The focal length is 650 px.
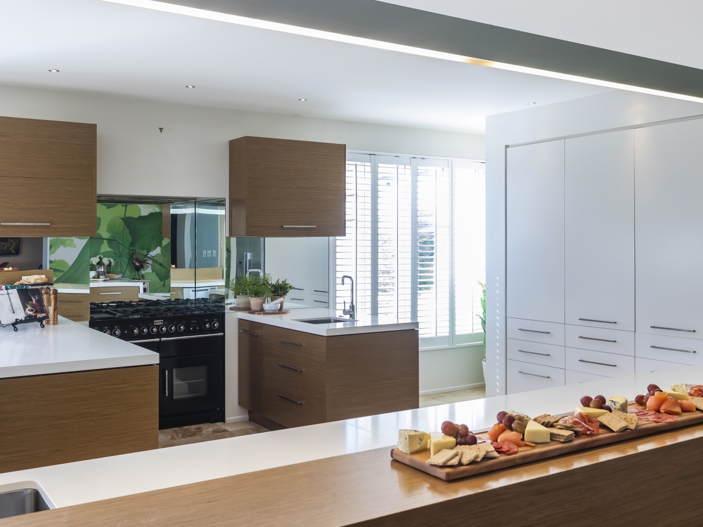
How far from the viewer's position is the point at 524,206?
5.39m

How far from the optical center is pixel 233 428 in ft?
16.9

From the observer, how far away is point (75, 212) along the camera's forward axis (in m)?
4.51

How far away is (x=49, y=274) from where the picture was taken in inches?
187

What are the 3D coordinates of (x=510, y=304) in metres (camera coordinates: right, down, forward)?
(1.33, 0.34, 5.54)

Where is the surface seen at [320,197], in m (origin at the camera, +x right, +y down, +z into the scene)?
(-0.26, -0.55, 5.45)

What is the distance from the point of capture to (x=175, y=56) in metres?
3.84

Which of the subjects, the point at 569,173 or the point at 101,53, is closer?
the point at 101,53

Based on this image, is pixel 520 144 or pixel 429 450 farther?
pixel 520 144

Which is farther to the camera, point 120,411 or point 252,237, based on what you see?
point 252,237

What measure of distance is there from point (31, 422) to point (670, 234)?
3946 mm

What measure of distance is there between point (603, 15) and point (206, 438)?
3.79m

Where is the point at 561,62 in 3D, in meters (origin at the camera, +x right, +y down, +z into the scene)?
(0.66, -0.63, 2.07)

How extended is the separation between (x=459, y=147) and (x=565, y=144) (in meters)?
1.88

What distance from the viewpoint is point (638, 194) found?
4578 millimetres

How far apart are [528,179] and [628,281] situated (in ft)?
3.87

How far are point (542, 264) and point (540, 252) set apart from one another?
97 millimetres

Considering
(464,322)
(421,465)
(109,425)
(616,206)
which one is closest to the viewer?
(421,465)

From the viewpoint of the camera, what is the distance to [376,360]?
450 centimetres

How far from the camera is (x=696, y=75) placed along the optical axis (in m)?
2.46

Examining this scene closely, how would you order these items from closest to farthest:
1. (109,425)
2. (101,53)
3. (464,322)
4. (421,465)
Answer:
1. (421,465)
2. (109,425)
3. (101,53)
4. (464,322)

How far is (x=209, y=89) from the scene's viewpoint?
472 cm

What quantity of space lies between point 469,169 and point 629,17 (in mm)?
3700
